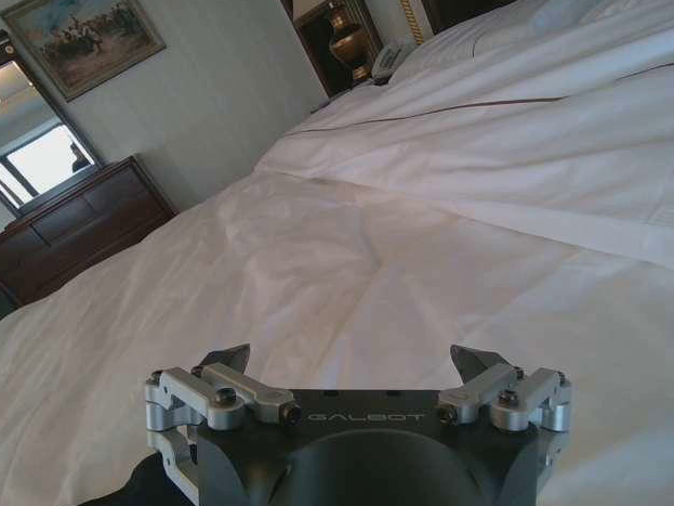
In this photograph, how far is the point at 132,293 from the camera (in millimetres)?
927

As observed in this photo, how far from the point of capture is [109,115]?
2918mm

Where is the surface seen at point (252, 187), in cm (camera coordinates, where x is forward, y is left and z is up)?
(113.8, 22.6, 17.5)

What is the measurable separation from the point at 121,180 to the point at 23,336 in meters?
1.765

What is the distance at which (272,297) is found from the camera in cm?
59.5

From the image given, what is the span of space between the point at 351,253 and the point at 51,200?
8.736ft

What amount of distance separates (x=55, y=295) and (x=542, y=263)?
1397mm

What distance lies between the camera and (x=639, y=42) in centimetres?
42.5

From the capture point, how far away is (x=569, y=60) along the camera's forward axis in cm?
49.4

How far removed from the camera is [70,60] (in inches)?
108.37

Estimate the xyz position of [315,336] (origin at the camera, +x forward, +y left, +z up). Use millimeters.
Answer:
(465, 24, -92)

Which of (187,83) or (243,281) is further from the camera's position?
(187,83)

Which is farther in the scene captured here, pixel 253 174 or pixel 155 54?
pixel 155 54

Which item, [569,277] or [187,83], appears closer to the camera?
[569,277]

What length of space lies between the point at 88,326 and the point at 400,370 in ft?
2.485

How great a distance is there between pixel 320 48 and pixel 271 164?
219.6 cm

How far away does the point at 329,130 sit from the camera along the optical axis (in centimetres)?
98.0

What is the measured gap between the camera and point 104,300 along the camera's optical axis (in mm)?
973

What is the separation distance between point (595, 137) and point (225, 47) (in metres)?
3.207

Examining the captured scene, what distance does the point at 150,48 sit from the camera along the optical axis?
114.19 inches

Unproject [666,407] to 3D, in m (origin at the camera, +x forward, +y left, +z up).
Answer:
(0.241, -0.188, -0.088)

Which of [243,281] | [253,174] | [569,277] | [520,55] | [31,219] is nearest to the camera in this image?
[569,277]

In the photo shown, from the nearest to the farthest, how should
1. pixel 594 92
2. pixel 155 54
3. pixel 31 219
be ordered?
pixel 594 92 < pixel 31 219 < pixel 155 54
